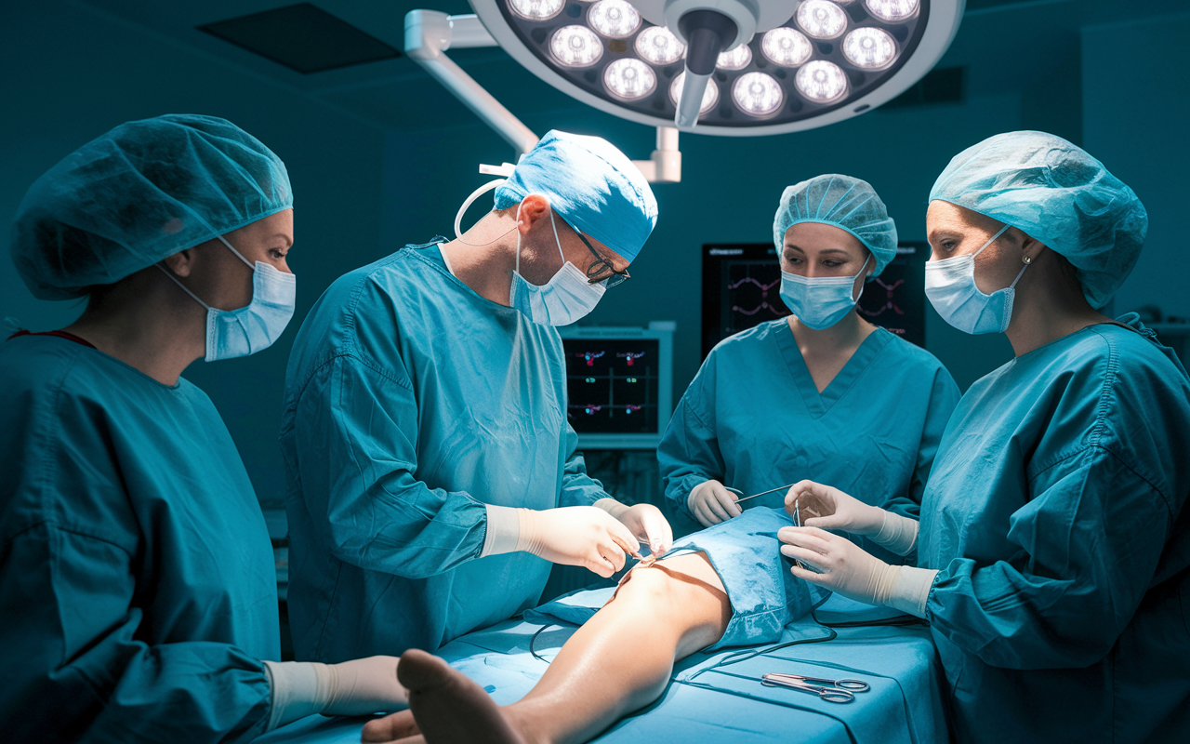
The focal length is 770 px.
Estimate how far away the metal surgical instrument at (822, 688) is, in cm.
117.6
